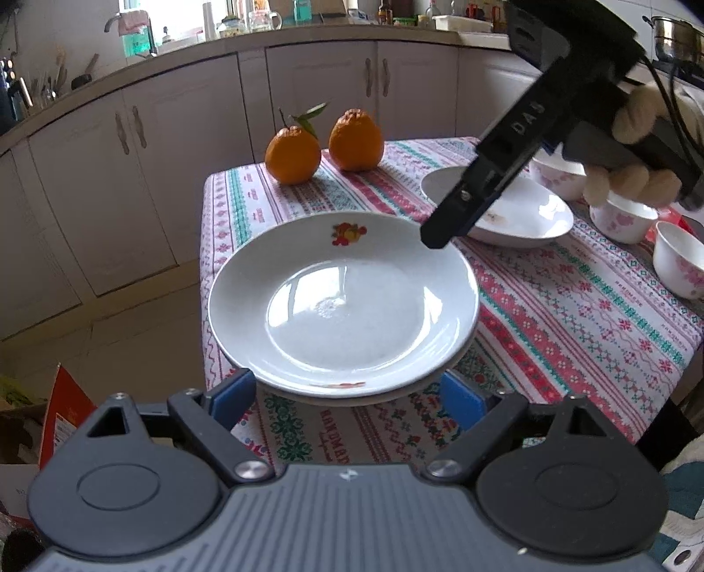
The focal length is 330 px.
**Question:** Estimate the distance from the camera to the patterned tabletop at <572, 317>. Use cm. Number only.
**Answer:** 22.7

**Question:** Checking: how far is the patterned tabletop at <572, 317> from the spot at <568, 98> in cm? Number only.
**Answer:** 18.0

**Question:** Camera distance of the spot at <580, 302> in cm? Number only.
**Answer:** 23.9

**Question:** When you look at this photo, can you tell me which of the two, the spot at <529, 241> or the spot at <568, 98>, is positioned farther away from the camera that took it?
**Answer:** spot at <529, 241>

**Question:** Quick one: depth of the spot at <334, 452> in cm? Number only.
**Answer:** 16.5

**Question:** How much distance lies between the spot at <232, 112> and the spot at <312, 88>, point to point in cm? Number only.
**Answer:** 26.8

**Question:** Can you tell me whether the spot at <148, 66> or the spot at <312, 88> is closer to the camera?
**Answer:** spot at <148, 66>

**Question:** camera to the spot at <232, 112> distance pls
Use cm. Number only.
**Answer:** 85.6

